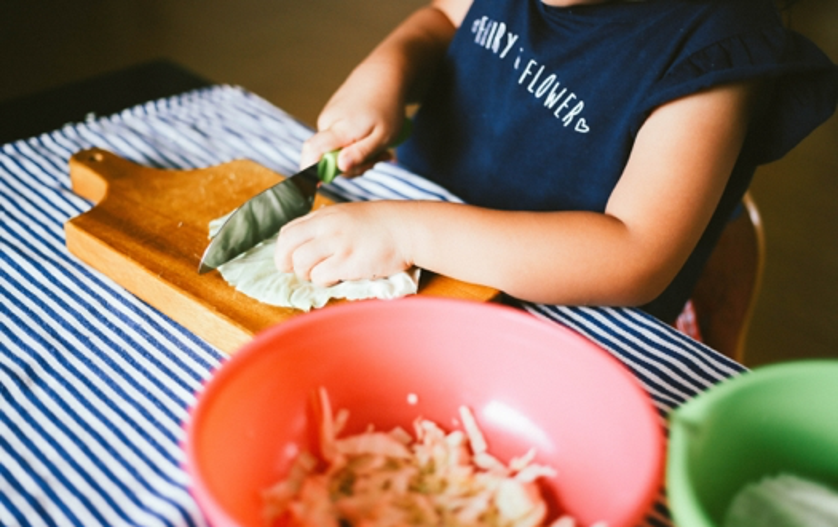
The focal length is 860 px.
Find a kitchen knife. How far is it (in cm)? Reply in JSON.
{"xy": [273, 210], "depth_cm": 57.9}
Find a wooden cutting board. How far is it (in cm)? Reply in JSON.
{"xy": [176, 241], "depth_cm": 57.6}
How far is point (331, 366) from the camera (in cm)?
43.2
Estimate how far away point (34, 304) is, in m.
0.54
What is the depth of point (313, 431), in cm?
42.9
